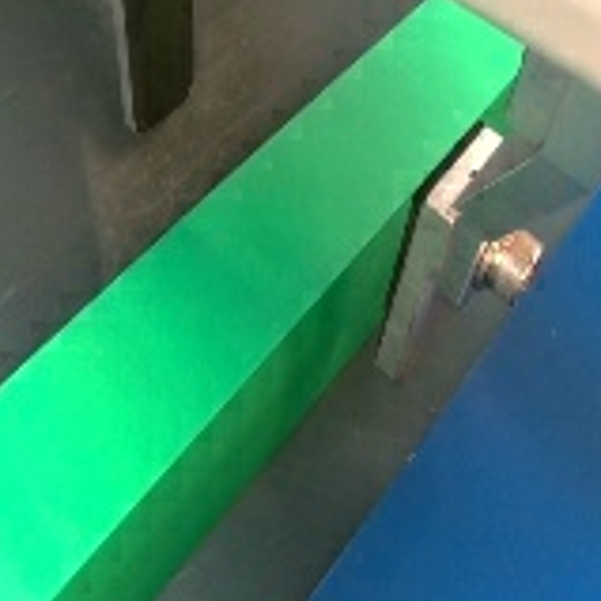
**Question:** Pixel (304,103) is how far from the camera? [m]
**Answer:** 0.211 m

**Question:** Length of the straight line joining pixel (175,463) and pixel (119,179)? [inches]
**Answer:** 3.1 in

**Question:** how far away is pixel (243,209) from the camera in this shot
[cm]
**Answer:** 14.8 cm

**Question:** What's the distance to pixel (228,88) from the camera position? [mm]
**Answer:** 191 mm

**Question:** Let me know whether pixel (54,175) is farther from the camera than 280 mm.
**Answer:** no

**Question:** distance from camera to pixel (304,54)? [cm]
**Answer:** 21.1 cm

